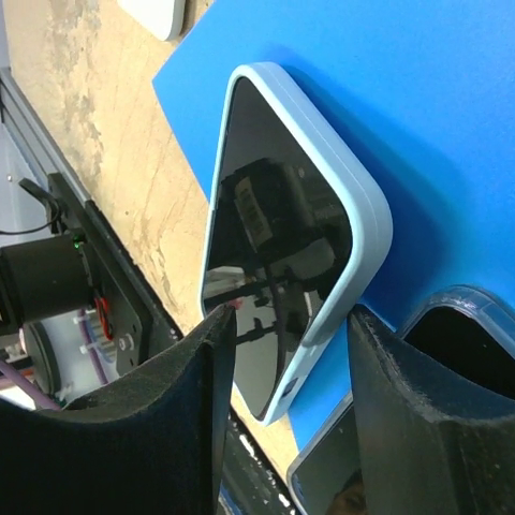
Q: Were the photo reflected across its vertical midline, where would the blue folder end up, left or right?
A) right
B) left
A: B) left
Q: Cropping slivers off the image's lower edge, which object is lost sooner, the blue folder or the phone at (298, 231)?
A) the blue folder
B) the phone
A: B) the phone
Q: Of the phone or the blue folder, which would a left-moving sweep hit last?
A) the phone
B) the blue folder
A: A) the phone
